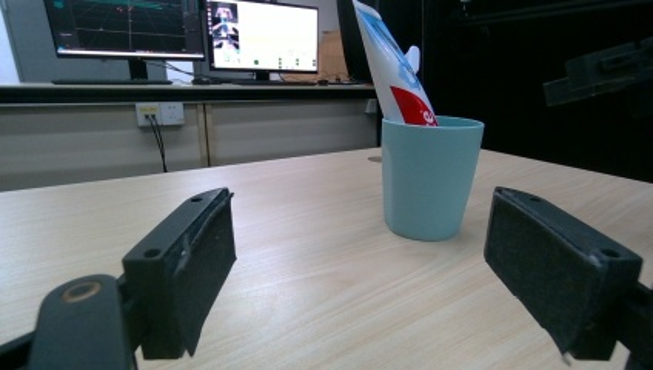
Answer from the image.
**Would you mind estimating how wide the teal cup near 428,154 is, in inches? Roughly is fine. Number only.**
3

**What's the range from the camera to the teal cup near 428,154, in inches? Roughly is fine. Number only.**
10

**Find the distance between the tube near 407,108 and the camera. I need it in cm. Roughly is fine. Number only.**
29

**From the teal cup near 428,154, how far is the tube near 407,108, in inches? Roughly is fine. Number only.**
2

